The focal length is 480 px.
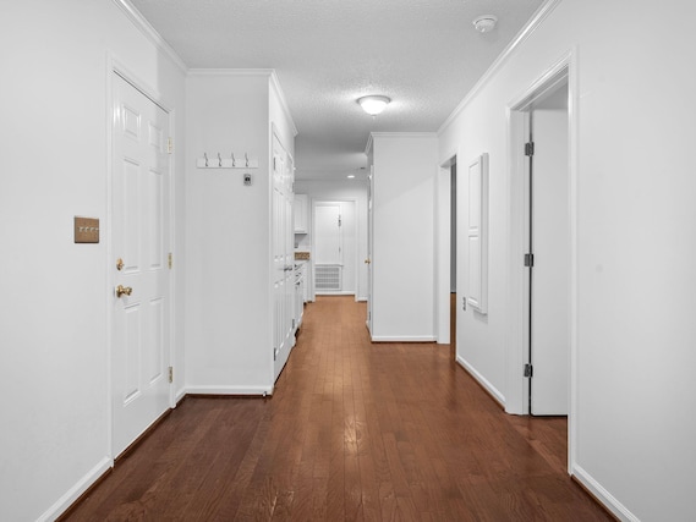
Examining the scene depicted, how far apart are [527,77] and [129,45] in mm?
2382

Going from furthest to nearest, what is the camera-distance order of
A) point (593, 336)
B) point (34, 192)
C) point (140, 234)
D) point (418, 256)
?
point (418, 256) → point (140, 234) → point (593, 336) → point (34, 192)

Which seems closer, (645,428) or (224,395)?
(645,428)

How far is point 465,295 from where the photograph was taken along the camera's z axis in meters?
4.64

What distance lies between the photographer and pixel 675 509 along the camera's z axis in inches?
66.5

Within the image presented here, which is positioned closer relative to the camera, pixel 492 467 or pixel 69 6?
pixel 69 6

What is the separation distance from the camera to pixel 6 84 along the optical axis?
170 cm

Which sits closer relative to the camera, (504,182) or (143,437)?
(143,437)

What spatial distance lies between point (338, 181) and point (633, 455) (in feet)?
28.6

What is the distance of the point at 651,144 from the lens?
1816mm

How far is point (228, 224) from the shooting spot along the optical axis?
371cm

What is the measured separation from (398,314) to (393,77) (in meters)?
2.87

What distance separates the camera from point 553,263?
130 inches

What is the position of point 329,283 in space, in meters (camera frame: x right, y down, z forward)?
(-0.44, 0.52, 11.37)

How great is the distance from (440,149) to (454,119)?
2.34 feet

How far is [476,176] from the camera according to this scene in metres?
4.14

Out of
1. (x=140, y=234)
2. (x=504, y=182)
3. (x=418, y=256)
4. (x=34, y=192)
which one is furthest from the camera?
(x=418, y=256)

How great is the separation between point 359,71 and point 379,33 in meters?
0.69

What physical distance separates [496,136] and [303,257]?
7.49m

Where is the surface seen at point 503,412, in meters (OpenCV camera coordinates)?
(1.10, 1.07, 3.42)

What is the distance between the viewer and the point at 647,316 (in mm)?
1847

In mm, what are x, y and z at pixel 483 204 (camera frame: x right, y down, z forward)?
(1120, -464, 3989)

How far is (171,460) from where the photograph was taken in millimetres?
2600
